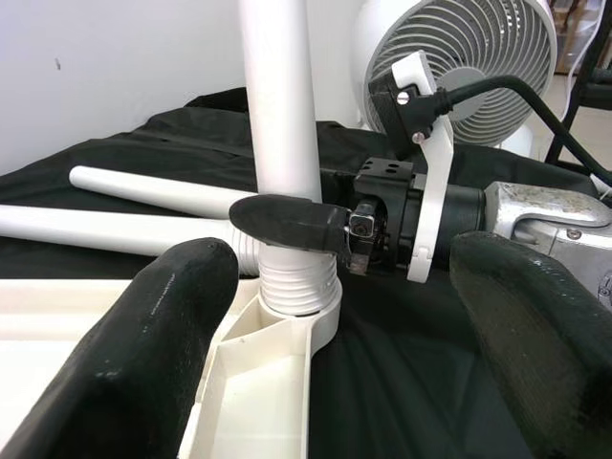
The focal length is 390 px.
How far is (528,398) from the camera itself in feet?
0.230

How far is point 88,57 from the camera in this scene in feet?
1.627

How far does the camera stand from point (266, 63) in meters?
0.185

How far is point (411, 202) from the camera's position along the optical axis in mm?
200

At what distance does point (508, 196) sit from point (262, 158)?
0.405 feet

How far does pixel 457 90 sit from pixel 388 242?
80 millimetres

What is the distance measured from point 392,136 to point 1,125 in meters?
0.454

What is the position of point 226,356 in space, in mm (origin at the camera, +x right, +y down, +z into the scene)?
(-46, 71, 212)

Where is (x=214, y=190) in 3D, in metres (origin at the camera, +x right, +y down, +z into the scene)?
(-0.087, -0.032, 0.357)

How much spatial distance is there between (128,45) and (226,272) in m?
0.566

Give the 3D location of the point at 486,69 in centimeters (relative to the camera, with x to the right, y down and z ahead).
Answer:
(18.8, -16.6, 41.5)

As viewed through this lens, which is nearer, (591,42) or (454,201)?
(454,201)

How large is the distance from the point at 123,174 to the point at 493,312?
0.402m

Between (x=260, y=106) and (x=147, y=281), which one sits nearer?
(x=147, y=281)

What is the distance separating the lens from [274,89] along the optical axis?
7.42 inches

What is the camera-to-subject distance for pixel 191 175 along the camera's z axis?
0.446 meters

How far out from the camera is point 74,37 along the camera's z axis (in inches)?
18.69

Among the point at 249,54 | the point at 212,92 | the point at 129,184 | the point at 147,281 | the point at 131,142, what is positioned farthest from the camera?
the point at 212,92

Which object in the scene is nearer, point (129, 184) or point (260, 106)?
point (260, 106)

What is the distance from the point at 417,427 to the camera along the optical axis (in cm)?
20.8

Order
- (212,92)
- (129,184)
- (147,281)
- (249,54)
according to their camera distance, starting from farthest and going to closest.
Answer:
(212,92)
(129,184)
(249,54)
(147,281)

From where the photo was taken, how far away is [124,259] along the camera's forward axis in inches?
12.36

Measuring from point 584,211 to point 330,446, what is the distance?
0.555 feet
